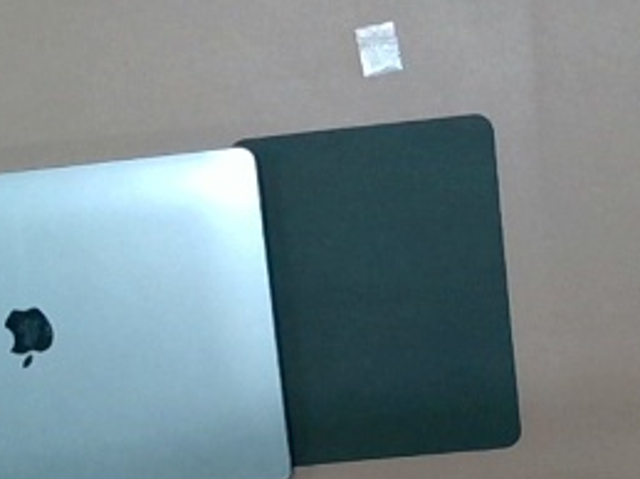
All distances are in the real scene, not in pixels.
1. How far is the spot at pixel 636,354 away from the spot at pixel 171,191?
Best guess: 0.30 meters.
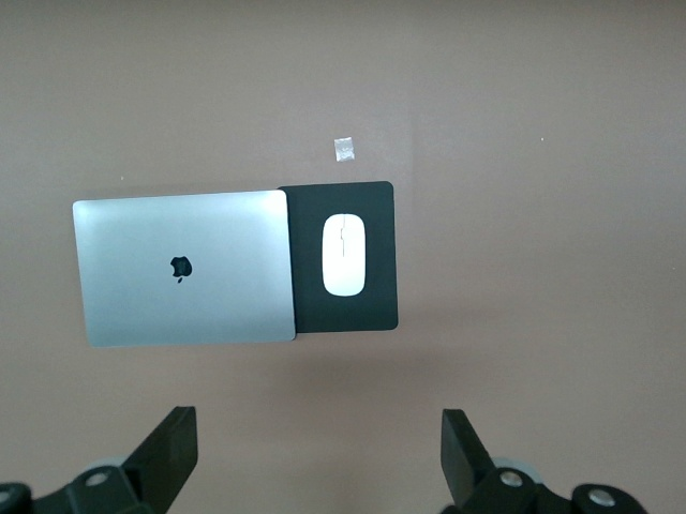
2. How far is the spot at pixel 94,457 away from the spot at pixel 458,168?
Best guess: 0.68 meters.
